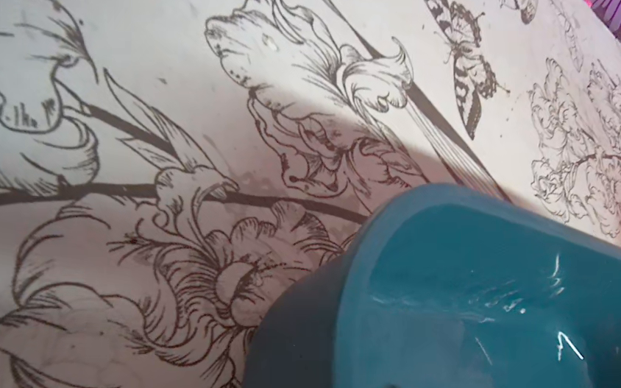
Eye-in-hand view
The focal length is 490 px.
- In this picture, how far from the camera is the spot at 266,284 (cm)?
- 16.8 centimetres.
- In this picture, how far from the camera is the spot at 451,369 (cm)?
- 18.5 centimetres.
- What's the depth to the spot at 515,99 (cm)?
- 31.4 centimetres.
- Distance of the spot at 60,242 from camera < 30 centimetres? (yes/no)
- Yes.
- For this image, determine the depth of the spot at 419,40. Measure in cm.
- 26.7 centimetres.
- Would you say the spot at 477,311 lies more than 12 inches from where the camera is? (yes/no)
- No.
